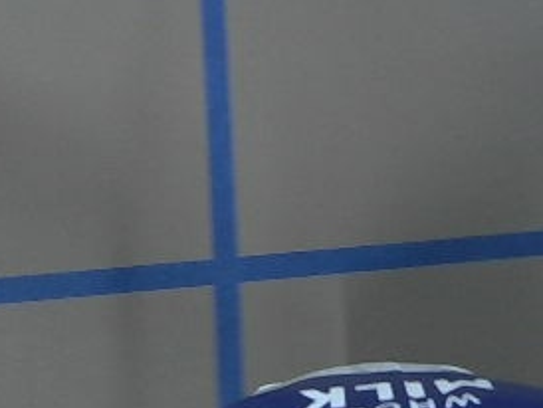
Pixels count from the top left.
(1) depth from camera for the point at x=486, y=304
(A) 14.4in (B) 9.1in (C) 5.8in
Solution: A
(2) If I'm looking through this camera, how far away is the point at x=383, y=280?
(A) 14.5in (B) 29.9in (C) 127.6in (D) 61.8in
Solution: A
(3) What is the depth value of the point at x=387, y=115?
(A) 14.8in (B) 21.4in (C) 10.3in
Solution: A
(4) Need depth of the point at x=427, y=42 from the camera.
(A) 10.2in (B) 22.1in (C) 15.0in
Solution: C
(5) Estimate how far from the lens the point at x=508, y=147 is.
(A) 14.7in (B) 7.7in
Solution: A
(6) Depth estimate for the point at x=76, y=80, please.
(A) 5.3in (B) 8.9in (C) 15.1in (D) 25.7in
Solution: C
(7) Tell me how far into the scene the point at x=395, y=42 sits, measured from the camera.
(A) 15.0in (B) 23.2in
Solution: A
